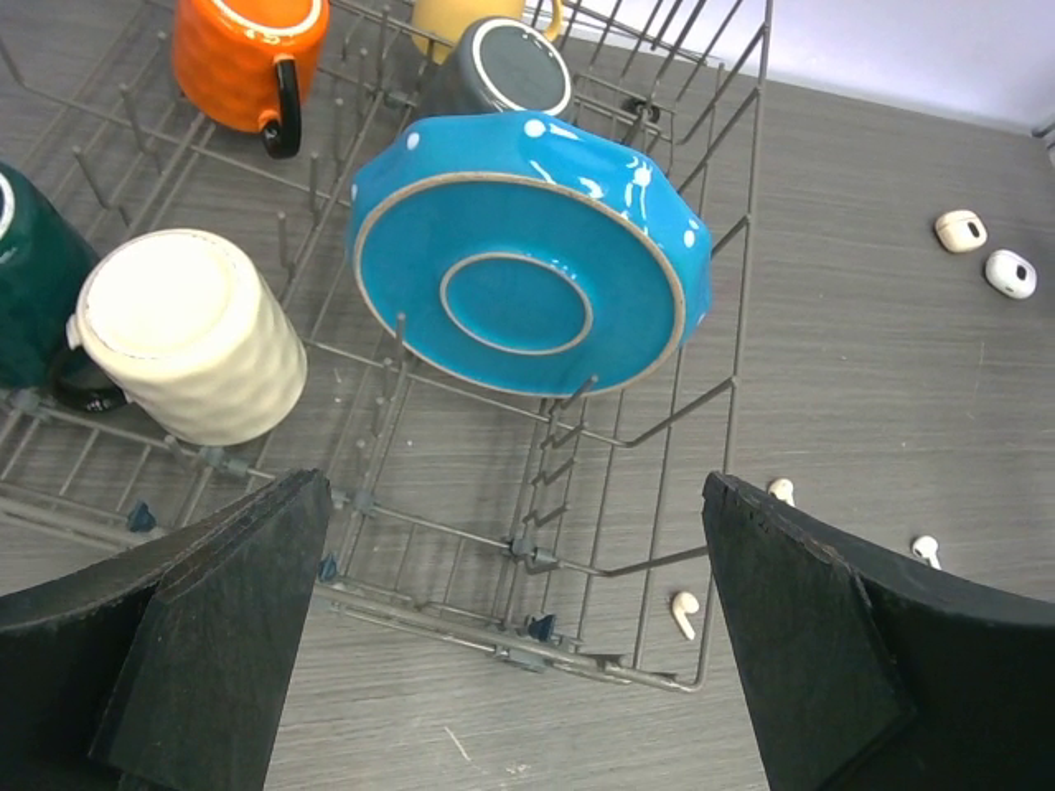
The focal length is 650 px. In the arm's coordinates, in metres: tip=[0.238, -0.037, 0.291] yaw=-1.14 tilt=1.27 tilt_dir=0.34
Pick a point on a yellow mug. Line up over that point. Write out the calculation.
Yellow mug: at (437, 23)
Spot straight below the gripper: (392, 591)
Gap right in the picture ≈ -0.005 m (as if seen from straight overhead; perspective puts the point's pixel right of the landing spot)
Gap up in the picture ≈ 0.391 m
Picture right, in the arm's axes = (cos(yaw), sin(yaw)) = (cos(-1.14), sin(-1.14)) = (0.418, -0.909)
Picture up, in the arm's axes = (-sin(yaw), cos(yaw)) = (0.909, 0.418)
Move = gap right × picture right + gap up × picture up = -0.005 × (0.418, -0.909) + 0.391 × (0.909, 0.418) = (0.353, 0.168) m
Goal = tip + move = (0.238, -0.037) + (0.353, 0.168) = (0.591, 0.131) m
Length of the move = √(0.353² + 0.168²) = 0.391 m
Already lined up (within 0.02 m)? 0.391 ≥ 0.02, so no
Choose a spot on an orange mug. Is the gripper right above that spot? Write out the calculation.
Orange mug: at (243, 53)
Spot straight below the gripper: (392, 591)
Gap right in the picture ≈ -0.120 m
Gap up in the picture ≈ 0.294 m
Picture right, in the arm's axes = (cos(yaw), sin(yaw)) = (cos(-1.14), sin(-1.14)) = (0.418, -0.909)
Picture up, in the arm's axes = (-sin(yaw), cos(yaw)) = (0.909, 0.418)
Move = gap right × picture right + gap up × picture up = -0.120 × (0.418, -0.909) + 0.294 × (0.909, 0.418) = (0.217, 0.232) m
Goal = tip + move = (0.238, -0.037) + (0.217, 0.232) = (0.455, 0.195) m
Length of the move = √(0.217² + 0.232²) = 0.318 m
Lined up (within 0.02 m)? 0.318 ≥ 0.02, so no
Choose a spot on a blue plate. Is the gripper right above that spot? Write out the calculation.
Blue plate: at (539, 256)
Spot straight below the gripper: (392, 591)
Gap right in the picture ≈ 0.039 m
Gap up in the picture ≈ 0.134 m
Picture right, in the arm's axes = (cos(yaw), sin(yaw)) = (cos(-1.14), sin(-1.14)) = (0.418, -0.909)
Picture up, in the arm's axes = (-sin(yaw), cos(yaw)) = (0.909, 0.418)
Move = gap right × picture right + gap up × picture up = 0.039 × (0.418, -0.909) + 0.134 × (0.909, 0.418) = (0.138, 0.021) m
Goal = tip + move = (0.238, -0.037) + (0.138, 0.021) = (0.376, -0.016) m
Length of the move = √(0.138² + 0.021²) = 0.140 m
Lined up (within 0.02 m)? 0.140 ≥ 0.02, so no
